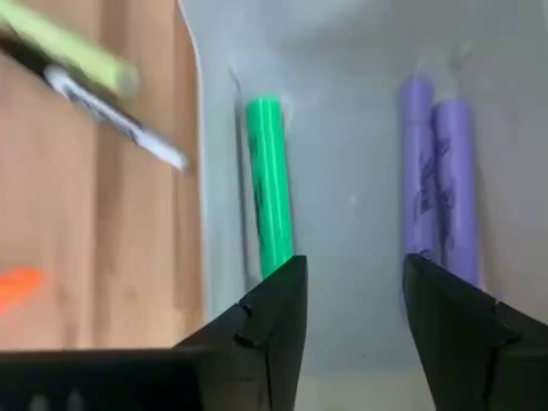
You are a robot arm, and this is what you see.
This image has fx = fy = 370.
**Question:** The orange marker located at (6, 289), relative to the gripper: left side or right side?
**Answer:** Left

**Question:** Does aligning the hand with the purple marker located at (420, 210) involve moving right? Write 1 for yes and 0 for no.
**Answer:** 1

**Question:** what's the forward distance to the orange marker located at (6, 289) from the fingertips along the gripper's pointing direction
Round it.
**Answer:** Around 6 centimeters

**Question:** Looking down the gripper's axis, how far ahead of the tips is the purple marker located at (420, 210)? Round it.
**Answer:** Around 7 centimeters

